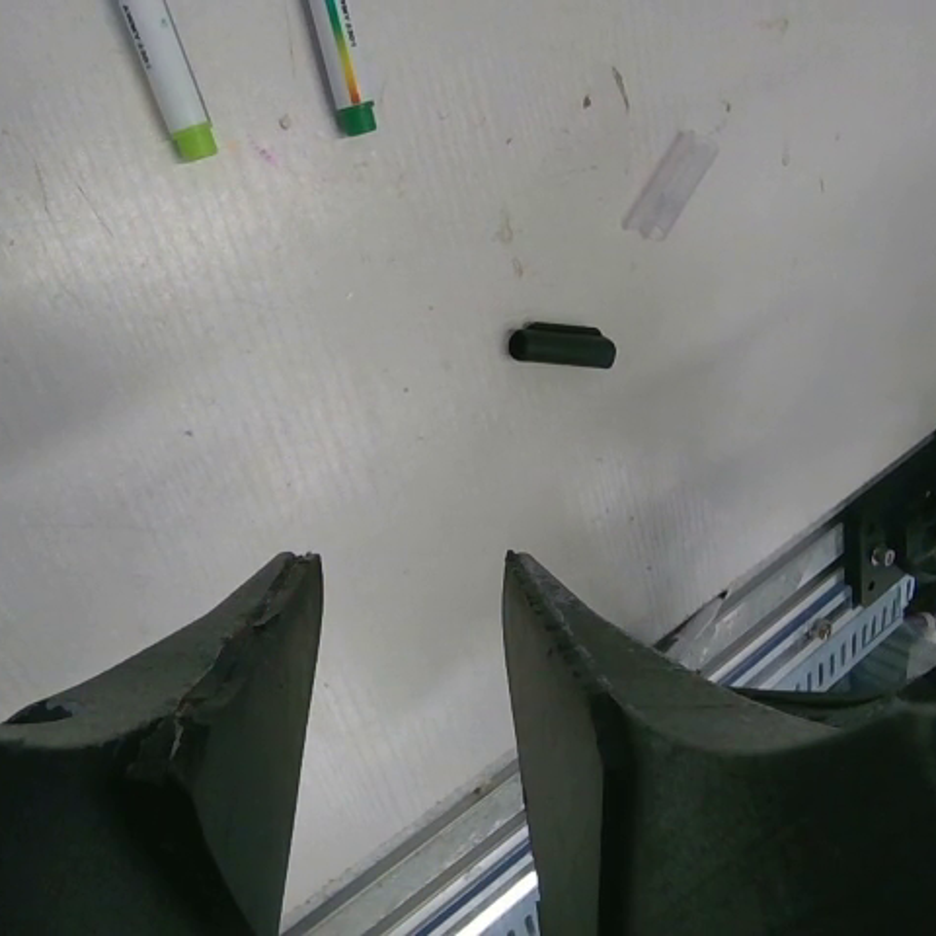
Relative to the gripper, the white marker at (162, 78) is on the left.
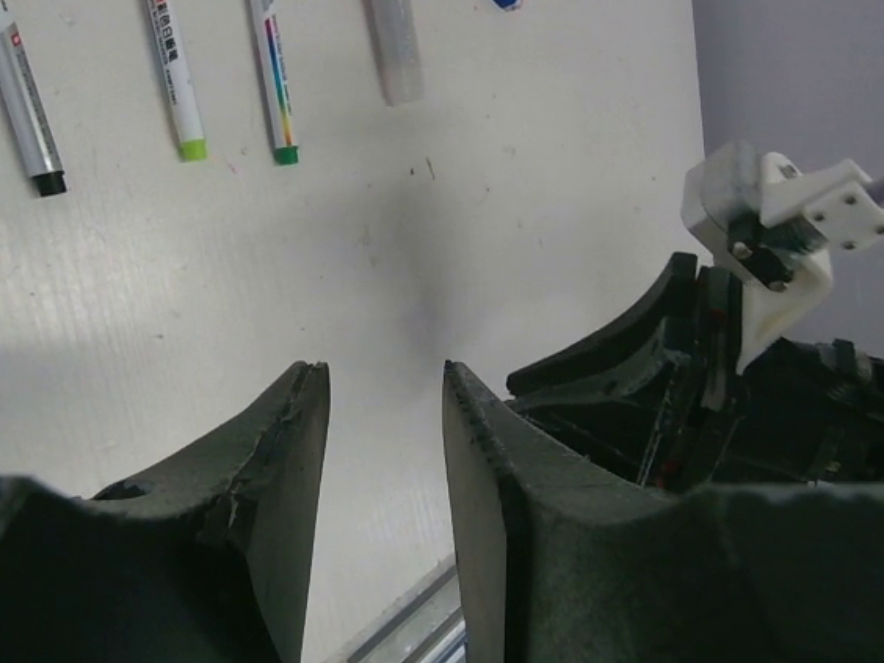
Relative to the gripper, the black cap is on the left.
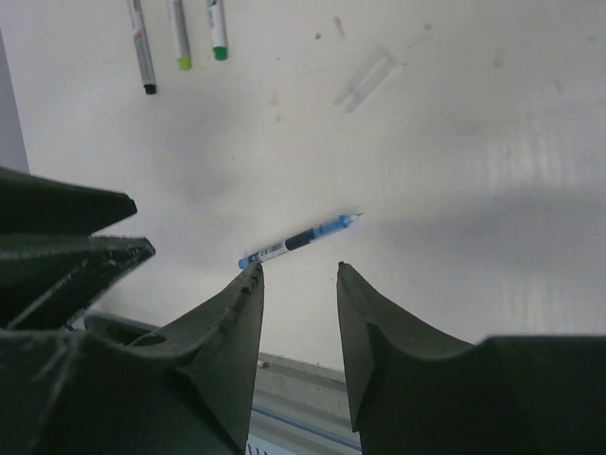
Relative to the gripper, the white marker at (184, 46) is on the left.
